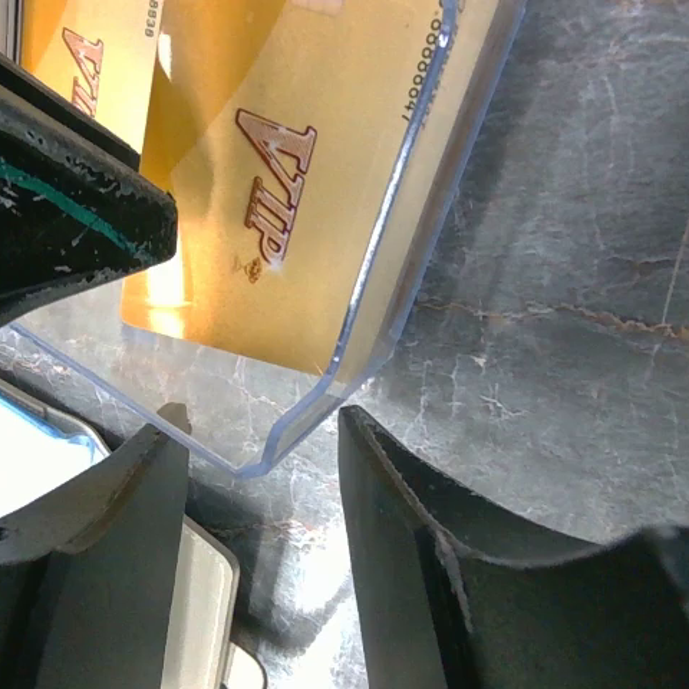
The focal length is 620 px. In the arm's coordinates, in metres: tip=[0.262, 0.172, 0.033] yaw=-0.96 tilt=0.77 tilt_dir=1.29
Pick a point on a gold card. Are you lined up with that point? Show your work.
Gold card: pixel (290, 78)
Going straight down, the gripper lands at: (297, 395)
Offset right in the image: about 0.014 m
Offset up in the image: about 0.073 m
Image right, in the arm's axes = (cos(yaw), sin(yaw)) = (cos(-0.96), sin(-0.96)) = (0.574, -0.819)
Image up, in the arm's axes = (-sin(yaw), cos(yaw)) = (0.819, 0.574)
Move = offset right * image right + offset up * image up = 0.014 * (0.574, -0.819) + 0.073 * (0.819, 0.574) = (0.068, 0.030) m
Goal = tip + move = (0.262, 0.172) + (0.068, 0.030) = (0.330, 0.202) m
Length of the move = sqrt(0.068^2 + 0.030^2) = 0.074 m
Lined up (within 0.02 m)? 0.074 >= 0.02, so no
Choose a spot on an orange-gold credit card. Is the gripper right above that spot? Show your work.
Orange-gold credit card: pixel (86, 36)
Going straight down, the gripper lands at: (297, 395)
Offset right in the image: about -0.048 m
Offset up in the image: about 0.087 m
Image right, in the arm's axes = (cos(yaw), sin(yaw)) = (cos(-0.96), sin(-0.96)) = (0.574, -0.819)
Image up, in the arm's axes = (-sin(yaw), cos(yaw)) = (0.819, 0.574)
Move = offset right * image right + offset up * image up = -0.048 * (0.574, -0.819) + 0.087 * (0.819, 0.574) = (0.044, 0.089) m
Goal = tip + move = (0.262, 0.172) + (0.044, 0.089) = (0.306, 0.261) m
Length of the move = sqrt(0.044^2 + 0.089^2) = 0.099 m
Lined up (within 0.02 m)? 0.099 >= 0.02, so no
